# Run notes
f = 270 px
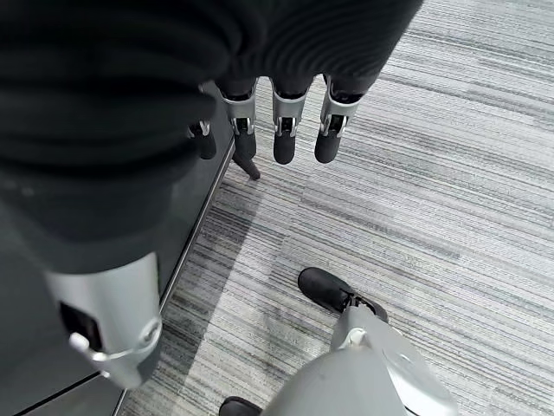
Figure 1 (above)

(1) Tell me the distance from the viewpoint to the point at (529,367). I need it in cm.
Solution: The z-distance from the camera to the point at (529,367) is 48.6 cm.
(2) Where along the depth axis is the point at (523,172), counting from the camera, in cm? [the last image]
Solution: The estimated depth of the point at (523,172) from the camera is 53.8 cm.
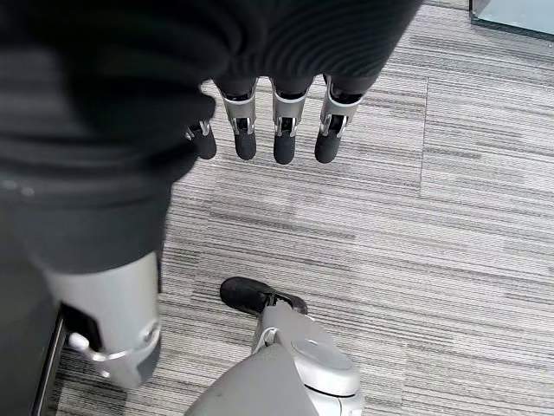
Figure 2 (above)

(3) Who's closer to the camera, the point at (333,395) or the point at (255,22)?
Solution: Between the point at (333,395) and the point at (255,22), the one more in the foreground is the point at (255,22).
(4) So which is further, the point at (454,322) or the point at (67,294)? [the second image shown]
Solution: Between the point at (67,294) and the point at (454,322), the one that lies farther from the camera is the point at (454,322).
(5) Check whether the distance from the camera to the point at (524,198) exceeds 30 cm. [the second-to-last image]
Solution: yes
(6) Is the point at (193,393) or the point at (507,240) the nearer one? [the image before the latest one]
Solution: In the comparison between the point at (193,393) and the point at (507,240), the closer to the camera is the point at (507,240).
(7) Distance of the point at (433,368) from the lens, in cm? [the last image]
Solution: The camera sees the point at (433,368) at a depth of 54.9 cm.
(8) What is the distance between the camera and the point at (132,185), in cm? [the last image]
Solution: The distance from the camera to the point at (132,185) is 6.3 cm.
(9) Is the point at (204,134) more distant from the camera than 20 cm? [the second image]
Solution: no
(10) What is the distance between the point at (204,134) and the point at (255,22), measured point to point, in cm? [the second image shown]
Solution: The real-world distance between the point at (204,134) and the point at (255,22) is approximately 9.1 cm.
